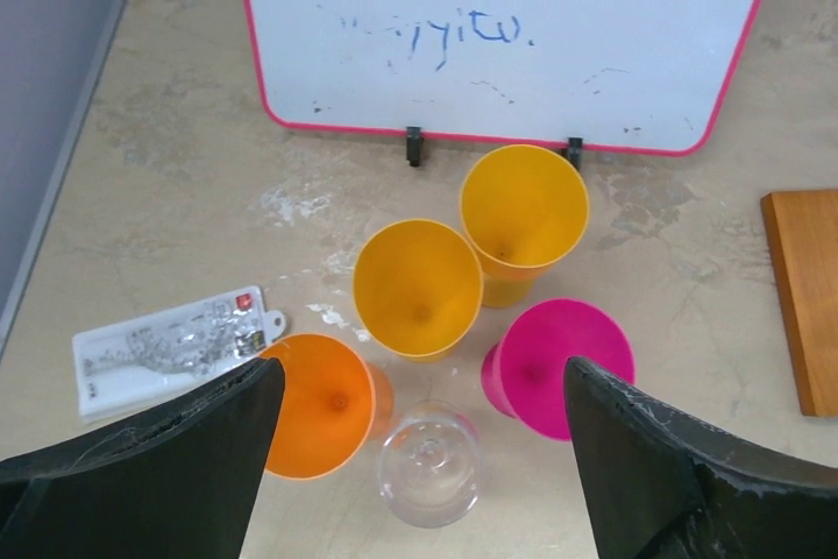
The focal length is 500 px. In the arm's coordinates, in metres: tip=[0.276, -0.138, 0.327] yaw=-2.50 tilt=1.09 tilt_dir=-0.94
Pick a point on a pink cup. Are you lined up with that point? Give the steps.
Pink cup: at (561, 331)
Spot straight below the gripper: (428, 401)
Gap right in the picture ~ 0.094 m
Gap up in the picture ~ 0.045 m
Picture right, in the arm's axes = (cos(yaw), sin(yaw)) = (cos(-2.50), sin(-2.50)) = (-0.801, -0.598)
Picture up, in the arm's axes = (-sin(yaw), cos(yaw)) = (0.598, -0.801)
Move = gap right * picture right + gap up * picture up = 0.094 * (-0.801, -0.598) + 0.045 * (0.598, -0.801) = (-0.048, -0.092) m
Target = tip + move = (0.276, -0.138) + (-0.048, -0.092) = (0.228, -0.230) m
Distance to move = sqrt((-0.048)**2 + (-0.092)**2) = 0.104 m
Lined up (within 0.02 m)? 0.104 >= 0.02, so no
